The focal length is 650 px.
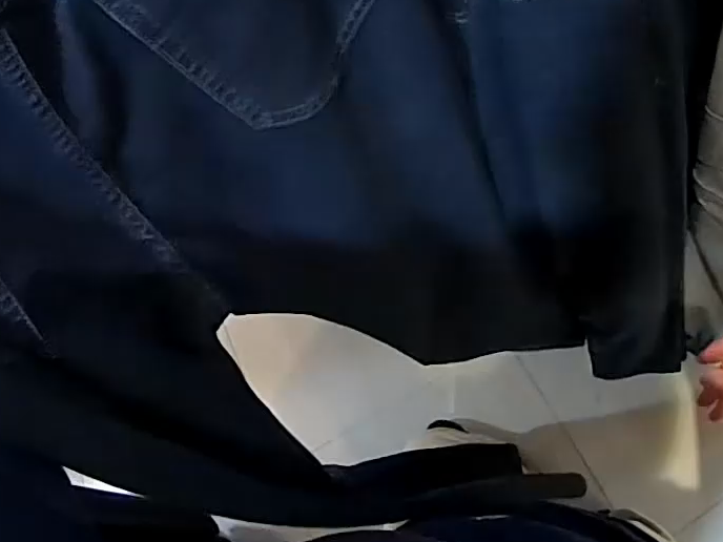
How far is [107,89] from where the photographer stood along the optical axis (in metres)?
0.290

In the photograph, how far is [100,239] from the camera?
0.320m

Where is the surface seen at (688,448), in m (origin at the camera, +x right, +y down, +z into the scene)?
(0.661, 0.388, 1.160)

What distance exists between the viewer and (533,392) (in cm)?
133.1

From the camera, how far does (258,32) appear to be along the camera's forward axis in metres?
0.325

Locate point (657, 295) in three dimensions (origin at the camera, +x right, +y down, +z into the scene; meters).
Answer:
(0.362, 0.046, 0.736)

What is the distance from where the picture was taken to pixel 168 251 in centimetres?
36.7

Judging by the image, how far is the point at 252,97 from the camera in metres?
0.346

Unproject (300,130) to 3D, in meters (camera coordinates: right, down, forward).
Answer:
(-0.037, -0.086, 0.389)

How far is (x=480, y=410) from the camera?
136.8 centimetres

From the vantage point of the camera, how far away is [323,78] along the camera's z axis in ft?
1.248

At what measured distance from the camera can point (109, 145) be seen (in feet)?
1.018
